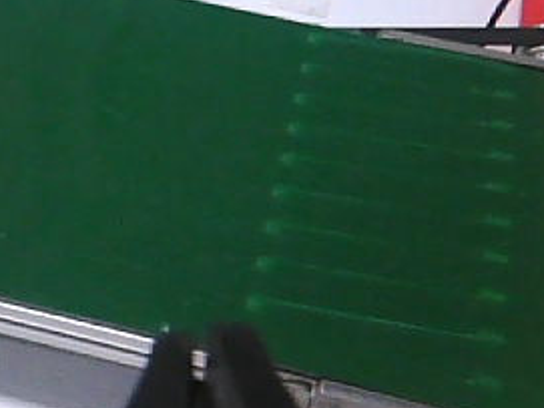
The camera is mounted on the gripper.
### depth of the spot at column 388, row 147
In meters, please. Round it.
about 0.35 meters

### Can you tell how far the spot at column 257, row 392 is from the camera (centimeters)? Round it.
about 10 centimeters

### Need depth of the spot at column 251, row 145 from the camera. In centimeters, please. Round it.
about 35 centimeters

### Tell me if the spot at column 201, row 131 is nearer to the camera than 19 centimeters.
no

